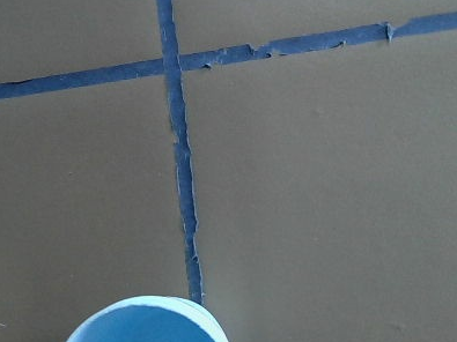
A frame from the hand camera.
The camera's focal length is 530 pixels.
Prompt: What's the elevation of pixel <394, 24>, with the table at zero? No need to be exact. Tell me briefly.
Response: Its height is 0cm.

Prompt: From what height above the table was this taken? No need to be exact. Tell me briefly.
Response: The camera is at 31cm.

